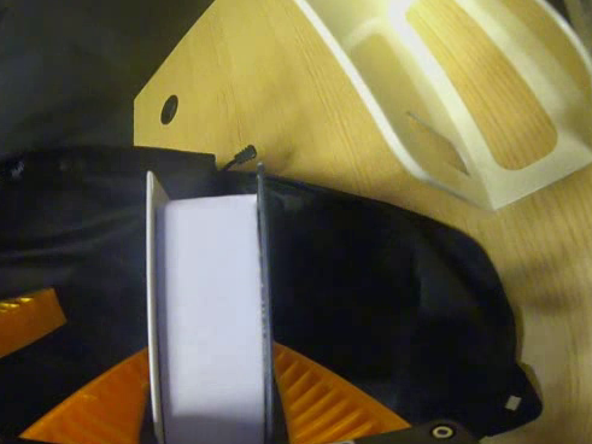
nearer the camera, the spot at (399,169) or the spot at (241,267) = The spot at (241,267)
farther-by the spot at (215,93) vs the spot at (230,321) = 395 mm
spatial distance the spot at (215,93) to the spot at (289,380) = 483 mm
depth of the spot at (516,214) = 230 mm
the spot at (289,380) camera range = 113 mm
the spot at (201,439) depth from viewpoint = 98 mm
